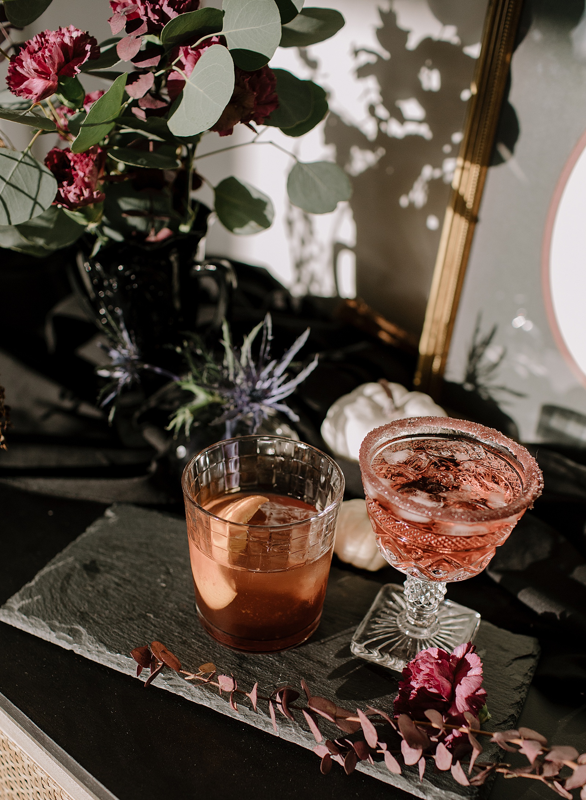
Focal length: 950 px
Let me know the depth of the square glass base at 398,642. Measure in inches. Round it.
Looks like 21 inches.
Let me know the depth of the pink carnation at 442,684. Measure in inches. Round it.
Looks like 19 inches.
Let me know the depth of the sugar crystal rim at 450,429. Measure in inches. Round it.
Looks like 21 inches.
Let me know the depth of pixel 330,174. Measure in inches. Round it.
Looks like 25 inches.
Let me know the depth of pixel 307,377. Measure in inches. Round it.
Looks like 28 inches.
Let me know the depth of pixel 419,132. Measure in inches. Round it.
Looks like 27 inches.
